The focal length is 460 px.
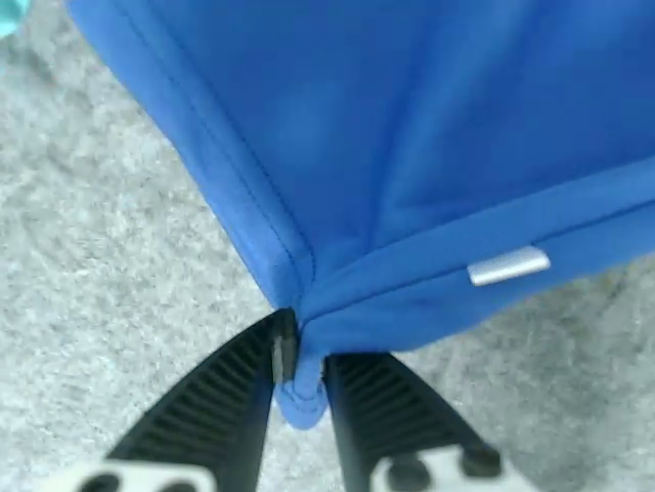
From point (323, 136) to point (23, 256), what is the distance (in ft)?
0.357

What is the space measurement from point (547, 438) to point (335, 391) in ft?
0.481

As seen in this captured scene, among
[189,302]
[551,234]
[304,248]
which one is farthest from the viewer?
[189,302]

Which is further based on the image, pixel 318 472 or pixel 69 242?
pixel 318 472

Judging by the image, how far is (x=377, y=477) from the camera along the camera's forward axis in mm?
76

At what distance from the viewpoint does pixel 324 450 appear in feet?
0.664

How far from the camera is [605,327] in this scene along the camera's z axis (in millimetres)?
181

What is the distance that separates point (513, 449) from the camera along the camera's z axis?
210mm

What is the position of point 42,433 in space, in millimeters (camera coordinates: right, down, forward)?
(-117, 76, 190)

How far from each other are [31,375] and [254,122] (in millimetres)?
134

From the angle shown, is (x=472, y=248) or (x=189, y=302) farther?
(x=189, y=302)

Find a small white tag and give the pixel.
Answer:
(509,267)

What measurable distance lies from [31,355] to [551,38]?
0.657ft

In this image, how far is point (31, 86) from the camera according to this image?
13.2 cm

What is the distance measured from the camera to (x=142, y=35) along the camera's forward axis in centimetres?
11.5

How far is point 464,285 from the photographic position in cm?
11.9

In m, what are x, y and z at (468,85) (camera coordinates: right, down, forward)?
(0.038, -0.044, 0.125)

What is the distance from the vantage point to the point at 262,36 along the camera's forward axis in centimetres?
11.7
